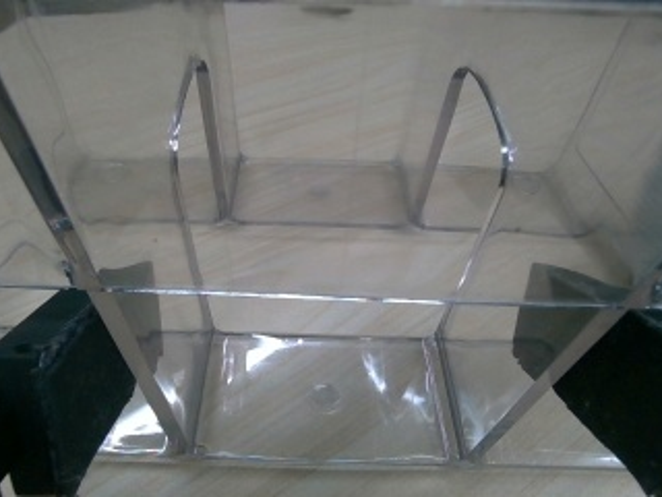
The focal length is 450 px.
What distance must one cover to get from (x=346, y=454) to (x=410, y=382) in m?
0.034

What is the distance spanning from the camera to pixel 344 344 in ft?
0.531

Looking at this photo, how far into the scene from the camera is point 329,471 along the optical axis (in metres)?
0.132

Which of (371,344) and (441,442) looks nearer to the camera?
(441,442)

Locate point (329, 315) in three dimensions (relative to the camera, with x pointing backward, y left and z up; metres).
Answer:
(-0.169, 0.001, -0.025)

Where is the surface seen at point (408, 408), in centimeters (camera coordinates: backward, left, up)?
(-13.9, -2.3, -4.9)

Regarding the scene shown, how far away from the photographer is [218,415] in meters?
0.132

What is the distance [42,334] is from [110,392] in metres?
0.020

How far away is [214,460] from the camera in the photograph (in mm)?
121

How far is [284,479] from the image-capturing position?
0.428 feet

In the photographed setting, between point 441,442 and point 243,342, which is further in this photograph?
point 243,342

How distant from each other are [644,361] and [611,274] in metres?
0.017

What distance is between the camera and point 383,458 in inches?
5.01

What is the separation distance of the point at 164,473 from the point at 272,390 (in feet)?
0.129

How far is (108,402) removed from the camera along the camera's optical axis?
0.257 feet

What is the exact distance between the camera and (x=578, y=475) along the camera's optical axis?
0.416 feet
